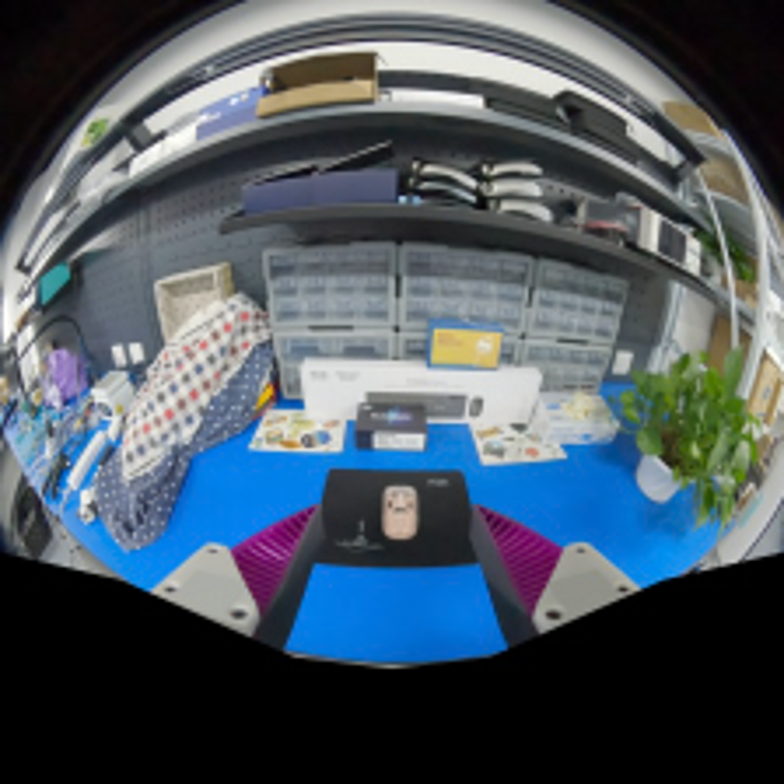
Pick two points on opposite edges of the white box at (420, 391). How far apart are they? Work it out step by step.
Real span ≈ 53.9 cm
Endpoints: (301, 387), (536, 395)
Span in the image = √((536 − 301)² + (395 − 387)²) = 235 px
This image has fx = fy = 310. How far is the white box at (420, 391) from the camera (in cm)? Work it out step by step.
Distance from the camera = focal length × real span ÷ span in the image = 310 × 53.9 ÷ 235 = 71.1 cm
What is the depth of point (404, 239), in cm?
69.8
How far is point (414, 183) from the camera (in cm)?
46.0
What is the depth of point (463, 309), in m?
0.634
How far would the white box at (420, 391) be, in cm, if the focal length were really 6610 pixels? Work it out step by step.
Distance from the camera = focal length × real span ÷ span in the image = 6610 × 53.9 ÷ 235 = 1516.1 cm
